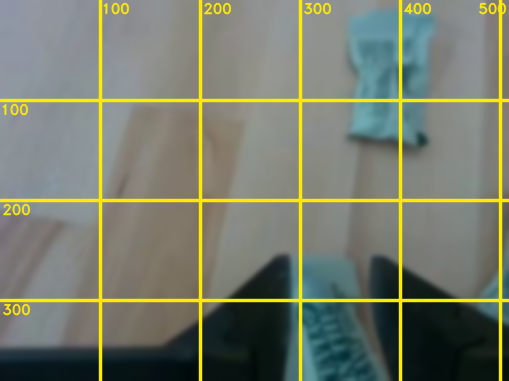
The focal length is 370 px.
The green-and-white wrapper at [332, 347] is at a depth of 11.4 cm.
